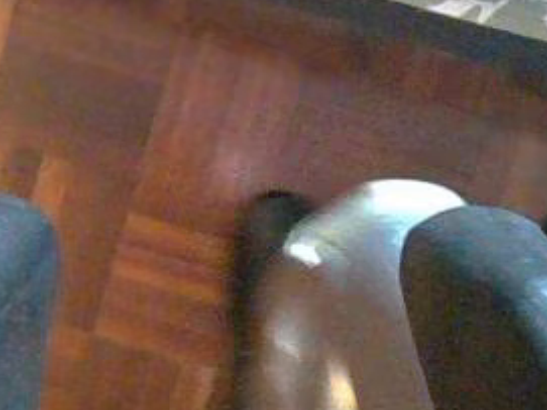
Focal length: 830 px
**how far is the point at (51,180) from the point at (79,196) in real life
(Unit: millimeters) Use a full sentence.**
The estimated distance from the point at (51,180) to the point at (79,196) is 26 millimeters.

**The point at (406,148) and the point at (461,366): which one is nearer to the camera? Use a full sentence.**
Between the point at (406,148) and the point at (461,366), the lens is nearest to the point at (461,366).

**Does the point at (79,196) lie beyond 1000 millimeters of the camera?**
No.

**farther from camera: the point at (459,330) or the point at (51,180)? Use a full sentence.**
Of the point at (459,330) and the point at (51,180), the one with the larger depth is the point at (51,180).

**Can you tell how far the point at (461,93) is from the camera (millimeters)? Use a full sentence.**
Looking through the camera, the point at (461,93) is about 665 millimeters away.

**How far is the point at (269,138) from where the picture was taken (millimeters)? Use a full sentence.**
The distance from the camera to the point at (269,138) is 649 millimeters.

